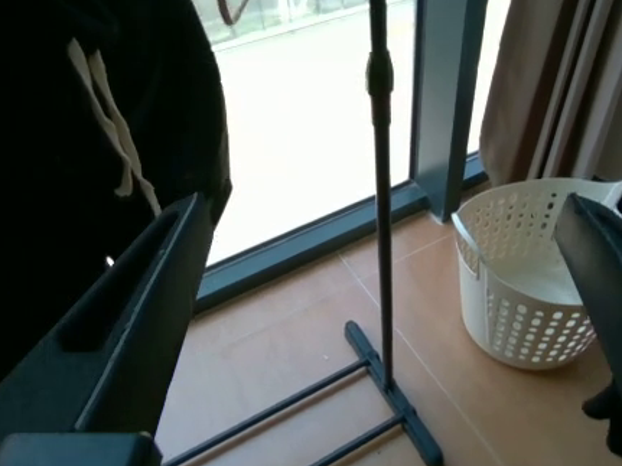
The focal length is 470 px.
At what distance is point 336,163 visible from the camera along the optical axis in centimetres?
138.6

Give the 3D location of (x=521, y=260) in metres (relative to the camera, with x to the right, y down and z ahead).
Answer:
(0.567, 0.074, 1.218)

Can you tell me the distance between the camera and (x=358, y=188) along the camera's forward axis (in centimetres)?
146.9

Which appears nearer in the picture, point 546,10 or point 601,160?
point 546,10

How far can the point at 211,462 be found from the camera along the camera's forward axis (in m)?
1.049

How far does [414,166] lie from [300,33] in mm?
551

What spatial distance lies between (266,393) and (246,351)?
0.427 feet

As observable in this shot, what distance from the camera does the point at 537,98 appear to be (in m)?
1.154

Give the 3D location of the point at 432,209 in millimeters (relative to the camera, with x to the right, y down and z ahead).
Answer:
(383, -72, 1454)

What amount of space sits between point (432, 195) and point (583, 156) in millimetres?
434

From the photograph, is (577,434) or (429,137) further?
(429,137)

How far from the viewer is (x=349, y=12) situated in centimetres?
112.7

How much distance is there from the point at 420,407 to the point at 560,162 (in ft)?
2.492

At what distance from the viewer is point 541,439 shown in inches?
38.35

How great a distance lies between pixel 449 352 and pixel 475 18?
78.5 cm

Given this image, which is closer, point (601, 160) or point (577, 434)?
point (577, 434)

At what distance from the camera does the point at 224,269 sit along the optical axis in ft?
4.397

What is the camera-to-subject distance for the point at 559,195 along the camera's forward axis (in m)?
1.103

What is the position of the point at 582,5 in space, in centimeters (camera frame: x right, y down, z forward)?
(60.4, -51.0, 99.0)

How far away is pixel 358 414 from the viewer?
106.8cm

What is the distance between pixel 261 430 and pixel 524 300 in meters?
0.644
